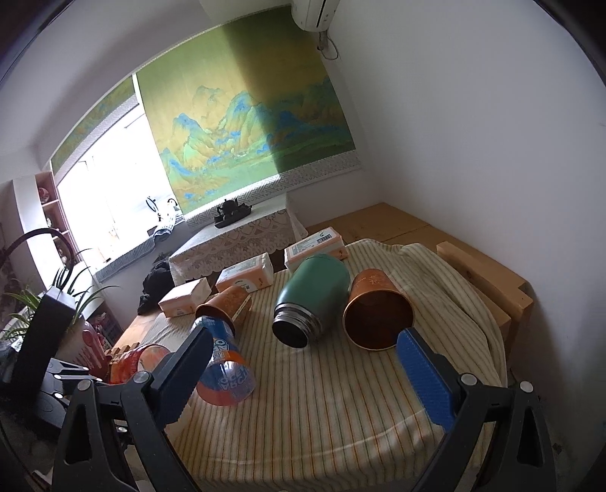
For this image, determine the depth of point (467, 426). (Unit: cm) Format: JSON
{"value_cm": 3.9}
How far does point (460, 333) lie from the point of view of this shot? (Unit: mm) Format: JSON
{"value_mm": 201}
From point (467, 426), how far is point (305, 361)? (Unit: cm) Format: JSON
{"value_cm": 23.5}
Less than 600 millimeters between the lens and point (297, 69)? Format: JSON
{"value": false}
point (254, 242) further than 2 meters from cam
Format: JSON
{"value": false}
